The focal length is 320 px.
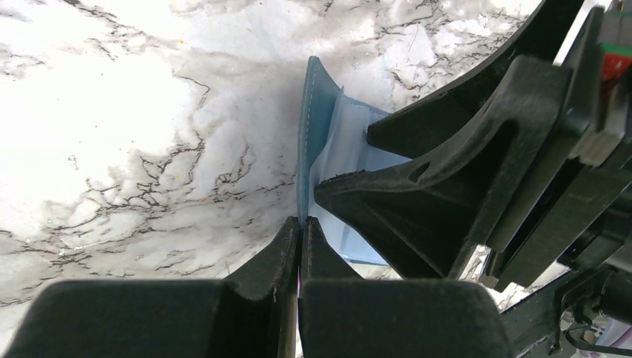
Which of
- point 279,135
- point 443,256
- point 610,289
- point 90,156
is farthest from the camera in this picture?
point 610,289

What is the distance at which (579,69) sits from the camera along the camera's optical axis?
0.07 metres

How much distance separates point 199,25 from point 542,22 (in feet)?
0.48

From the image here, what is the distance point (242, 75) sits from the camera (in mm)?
169

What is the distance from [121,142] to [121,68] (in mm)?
33

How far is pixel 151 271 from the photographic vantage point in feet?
0.55

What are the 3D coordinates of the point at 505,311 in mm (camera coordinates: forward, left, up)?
(328, -191, -132)

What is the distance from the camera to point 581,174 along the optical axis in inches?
3.17

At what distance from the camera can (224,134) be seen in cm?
17.1

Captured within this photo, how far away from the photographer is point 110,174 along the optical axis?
15.0 cm

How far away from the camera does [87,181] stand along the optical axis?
0.15 m

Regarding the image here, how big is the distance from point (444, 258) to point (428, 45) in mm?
159

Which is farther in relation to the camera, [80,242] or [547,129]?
[80,242]

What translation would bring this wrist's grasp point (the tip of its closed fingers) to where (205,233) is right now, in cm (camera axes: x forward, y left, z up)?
(2.7, 5.5, -0.9)

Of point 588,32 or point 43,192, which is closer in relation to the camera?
point 588,32

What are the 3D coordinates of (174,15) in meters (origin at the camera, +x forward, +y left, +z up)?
(0.150, 0.068, 0.078)

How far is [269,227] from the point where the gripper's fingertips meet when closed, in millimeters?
50

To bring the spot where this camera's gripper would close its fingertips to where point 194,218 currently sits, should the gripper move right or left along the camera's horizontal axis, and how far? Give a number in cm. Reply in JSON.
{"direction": "left", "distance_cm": 5.9}

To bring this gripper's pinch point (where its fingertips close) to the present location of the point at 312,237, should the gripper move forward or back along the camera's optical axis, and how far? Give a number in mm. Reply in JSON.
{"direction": "back", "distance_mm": 37}

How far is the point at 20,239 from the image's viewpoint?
0.459ft

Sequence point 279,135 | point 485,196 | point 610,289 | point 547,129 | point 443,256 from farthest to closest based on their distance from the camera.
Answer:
point 610,289 > point 279,135 > point 443,256 > point 485,196 > point 547,129

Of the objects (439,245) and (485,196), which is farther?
(439,245)

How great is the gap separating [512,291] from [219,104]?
1.093ft

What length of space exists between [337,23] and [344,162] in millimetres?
82

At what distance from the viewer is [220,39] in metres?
0.16

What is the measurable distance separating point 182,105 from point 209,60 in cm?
2.6

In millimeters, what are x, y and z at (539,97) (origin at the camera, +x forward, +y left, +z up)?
(68, -47, 18)
